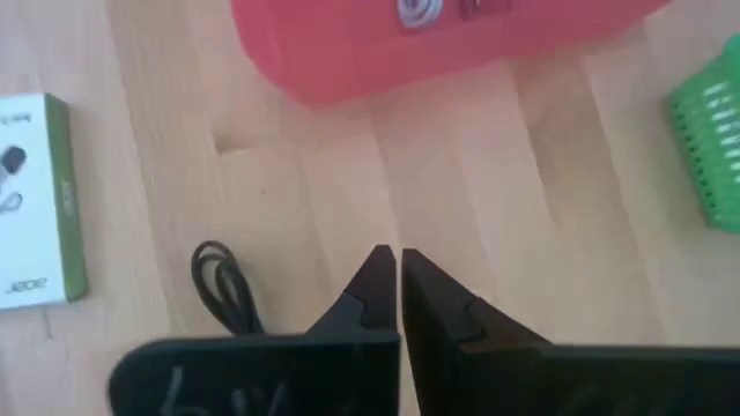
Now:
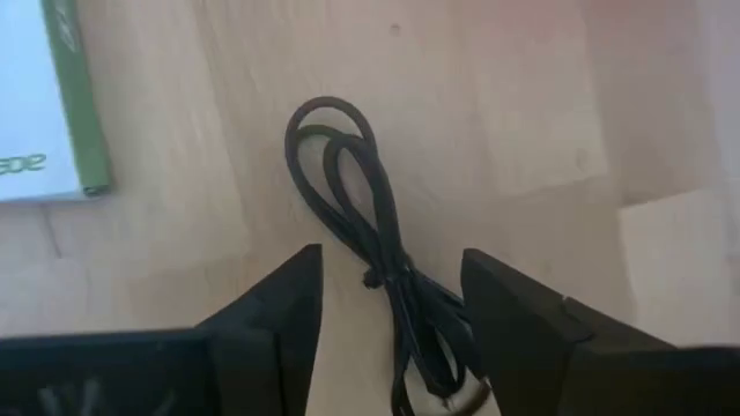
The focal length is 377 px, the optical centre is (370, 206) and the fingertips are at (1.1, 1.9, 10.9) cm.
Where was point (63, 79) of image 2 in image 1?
[61, 233]
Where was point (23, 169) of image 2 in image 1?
[34, 287]
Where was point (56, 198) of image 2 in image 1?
[51, 303]
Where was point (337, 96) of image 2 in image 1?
[217, 239]
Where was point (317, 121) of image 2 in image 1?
[211, 252]
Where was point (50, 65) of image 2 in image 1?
[55, 226]
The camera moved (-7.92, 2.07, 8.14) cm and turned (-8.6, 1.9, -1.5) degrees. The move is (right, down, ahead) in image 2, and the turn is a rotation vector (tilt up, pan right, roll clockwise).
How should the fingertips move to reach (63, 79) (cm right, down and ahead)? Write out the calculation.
Match in image 1: (61, 233)
Lens distortion: small
With the camera's turn undone = (61, 233) rotated by (8.6, -1.9, 1.5) degrees = (39, 168)
Disparity in y = 168 - 79 = 89 px
Pixels from centre = 168 - 206 = -38 px
Depth = (focal length * move down - pixels from centre * move ahead) / disparity = (377 * 2.07 - (-38) * 8.14) / 89 = (780.39 - (-309.32)) / 89 = 1089.71 / 89 = 12.2 cm
Right of the camera: about -10.1 cm
Down from the camera: about -4.2 cm
From the fingertips = (right, down, depth) - fingertips = (-10.1, -4.2, 12.2) - (1.1, 1.9, 10.9) = (-11.2, -6.1, 1.3) cm
Is that point where the fingertips would close? no
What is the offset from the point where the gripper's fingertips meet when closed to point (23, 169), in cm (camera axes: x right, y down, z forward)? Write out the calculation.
Match in image 1: (34, 287)
Lens distortion: small
With the camera's turn undone = (34, 287) rotated by (8.6, -1.9, 1.5) degrees = (16, 222)
Disparity in y = 222 - 169 = 53 px
Pixels from centre = 222 - 206 = 16 px
Depth = (focal length * move down - pixels from centre * move ahead) / disparity = (377 * 2.07 - 16 * 8.14) / 53 = (780.39 - 130.24) / 53 = 650.15 / 53 = 12.3 cm
Right of the camera = (x - centre x) * depth / focal length = (23 - 370) * 12.3 / 377 = -11.3 cm
Down from the camera = (y - centre y) * depth / focal length = (169 - 206) * 12.3 / 377 = -1.2 cm
From the fingertips = (right, down, depth) - fingertips = (-11.3, -1.2, 12.3) - (1.1, 1.9, 10.9) = (-12.4, -3.1, 1.4) cm
Is that point where the fingertips would close? no
